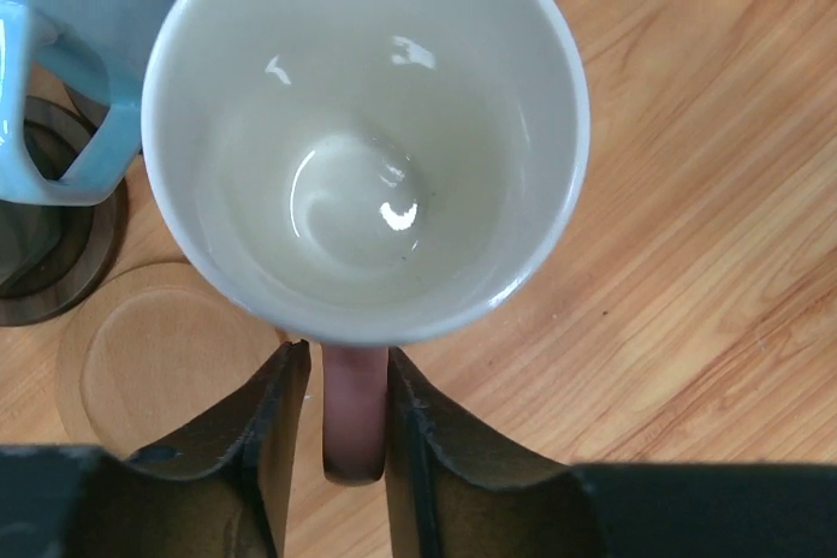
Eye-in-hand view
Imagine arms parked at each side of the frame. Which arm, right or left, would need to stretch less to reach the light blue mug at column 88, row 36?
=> left
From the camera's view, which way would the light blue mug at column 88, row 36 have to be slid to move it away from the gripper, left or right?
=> left
